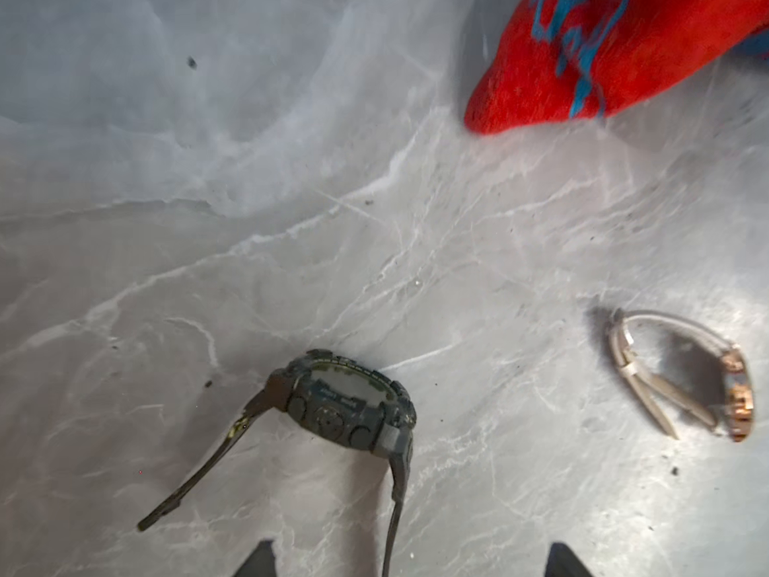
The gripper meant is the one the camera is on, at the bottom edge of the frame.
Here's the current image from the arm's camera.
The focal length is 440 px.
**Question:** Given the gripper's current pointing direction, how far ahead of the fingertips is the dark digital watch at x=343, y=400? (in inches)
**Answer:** 3.0 inches.

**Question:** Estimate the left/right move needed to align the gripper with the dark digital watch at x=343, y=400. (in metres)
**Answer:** 0.028 metres to the left.

